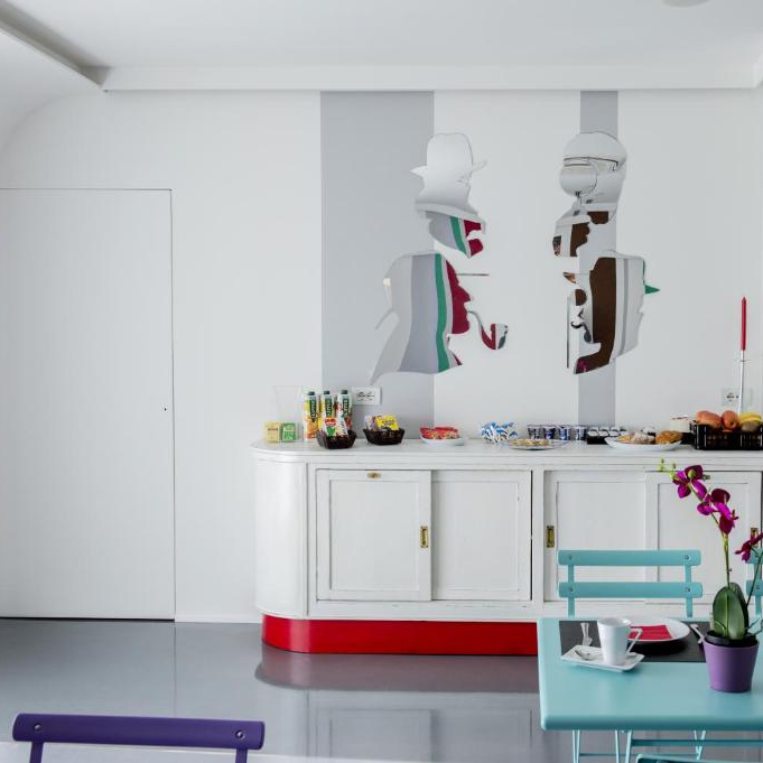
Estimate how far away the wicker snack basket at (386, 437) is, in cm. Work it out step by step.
Endpoints: (363, 434), (405, 432)
True size ≈ 20.9 cm
Apparent size = √((405 - 363)² + (434 - 432)²) = 42 px
Focal length ≈ 900 px
Distance = focal length · true size / apparent size = 900 · 20.9 / 42 = 447.9 cm
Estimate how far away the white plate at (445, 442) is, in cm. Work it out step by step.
Endpoints: (422, 442), (465, 442)
True size ≈ 21.4 cm
Apparent size = 465 - 422 = 43 px
Distance = focal length · true size / apparent size = 900 · 21.4 / 43 = 447.9 cm
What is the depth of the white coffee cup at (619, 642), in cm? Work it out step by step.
Endpoints: (616, 617), (616, 666)
True size ≈ 12.0 cm
Apparent size = 666 - 617 = 49 px
Distance = focal length · true size / apparent size = 900 · 12.0 / 49 = 220.4 cm
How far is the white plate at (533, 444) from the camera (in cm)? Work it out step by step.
Endpoints: (507, 444), (565, 444)
True size ≈ 29.0 cm
Apparent size = 565 - 507 = 58 px
Distance = focal length · true size / apparent size = 900 · 29.0 / 58 = 450.0 cm
